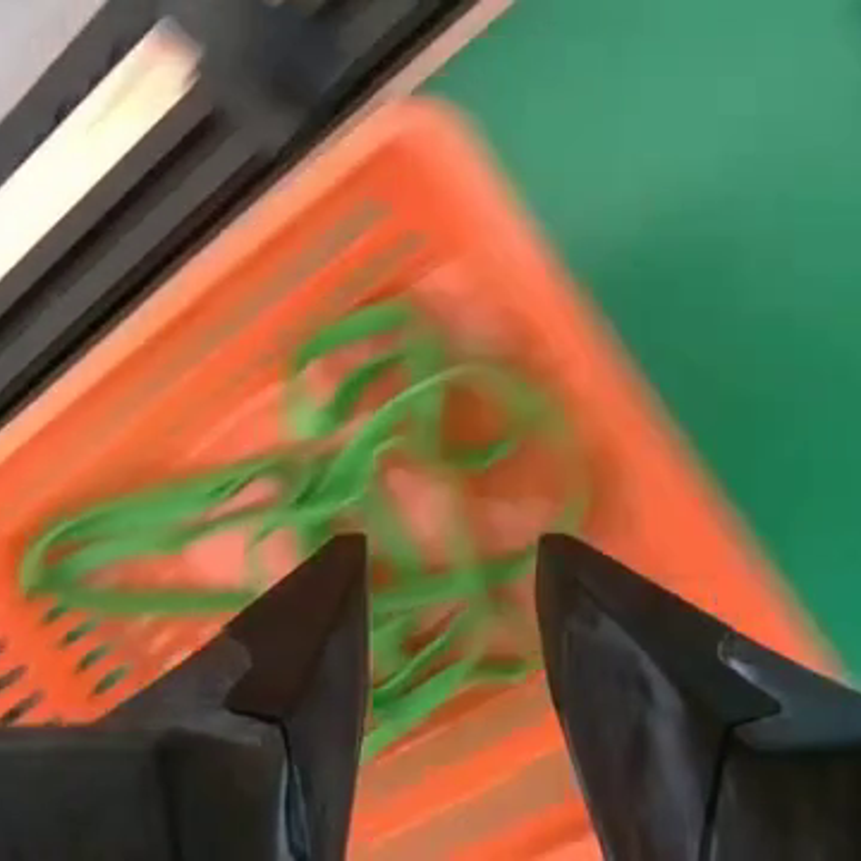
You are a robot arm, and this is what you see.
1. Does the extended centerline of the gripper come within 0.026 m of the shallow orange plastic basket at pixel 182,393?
No.
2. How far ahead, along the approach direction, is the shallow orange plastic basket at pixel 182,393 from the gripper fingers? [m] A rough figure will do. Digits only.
0.05
